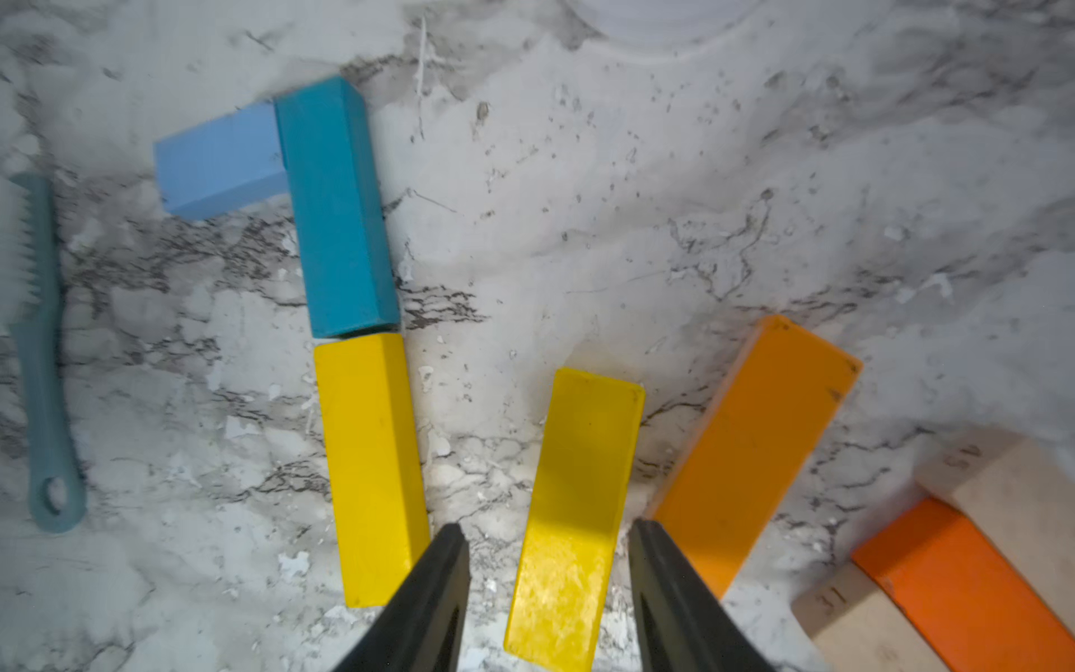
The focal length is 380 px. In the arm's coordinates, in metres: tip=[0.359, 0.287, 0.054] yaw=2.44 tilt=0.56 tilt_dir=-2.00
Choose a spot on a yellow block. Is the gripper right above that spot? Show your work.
Yellow block: at (373, 455)
Spot straight below the gripper: (558, 501)
Gap right in the picture ≈ -0.069 m
Gap up in the picture ≈ 0.011 m
Picture right, in the arm's axes = (cos(yaw), sin(yaw)) = (cos(2.44), sin(2.44)) = (-0.764, 0.645)
Picture up, in the arm's axes = (-sin(yaw), cos(yaw)) = (-0.645, -0.764)
Move = gap right · picture right + gap up · picture up = -0.069 · (-0.764, 0.645) + 0.011 · (-0.645, -0.764) = (0.046, -0.053) m
Target = tip + move = (0.359, 0.287) + (0.046, -0.053) = (0.405, 0.234) m
Distance to move = √(0.046² + (-0.053)²) = 0.070 m
Lined up (within 0.02 m)? 0.070 ≥ 0.02, so no
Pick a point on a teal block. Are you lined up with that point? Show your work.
Teal block: at (336, 210)
Spot straight below the gripper: (558, 501)
Gap right in the picture ≈ -0.083 m
Gap up in the picture ≈ 0.096 m
Picture right, in the arm's axes = (cos(yaw), sin(yaw)) = (cos(2.44), sin(2.44)) = (-0.764, 0.645)
Picture up, in the arm's axes = (-sin(yaw), cos(yaw)) = (-0.645, -0.764)
Move = gap right · picture right + gap up · picture up = -0.083 · (-0.764, 0.645) + 0.096 · (-0.645, -0.764) = (0.001, -0.127) m
Target = tip + move = (0.359, 0.287) + (0.001, -0.127) = (0.360, 0.160) m
Distance to move = √(0.001² + (-0.127)²) = 0.127 m
Lined up (within 0.02 m)? 0.127 ≥ 0.02, so no
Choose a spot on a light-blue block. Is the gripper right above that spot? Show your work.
Light-blue block: at (218, 159)
Spot straight below the gripper: (558, 501)
Gap right in the picture ≈ -0.138 m
Gap up in the picture ≈ 0.118 m
Picture right, in the arm's axes = (cos(yaw), sin(yaw)) = (cos(2.44), sin(2.44)) = (-0.764, 0.645)
Picture up, in the arm's axes = (-sin(yaw), cos(yaw)) = (-0.645, -0.764)
Move = gap right · picture right + gap up · picture up = -0.138 · (-0.764, 0.645) + 0.118 · (-0.645, -0.764) = (0.029, -0.179) m
Target = tip + move = (0.359, 0.287) + (0.029, -0.179) = (0.388, 0.108) m
Distance to move = √(0.029² + (-0.179)²) = 0.181 m
Lined up (within 0.02 m)? 0.181 ≥ 0.02, so no
